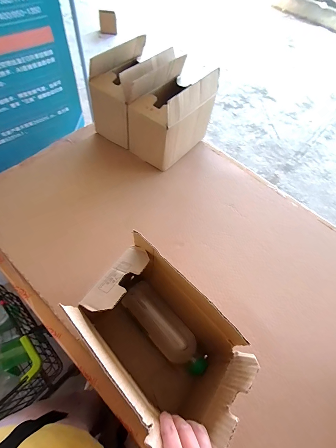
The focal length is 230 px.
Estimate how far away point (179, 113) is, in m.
0.606
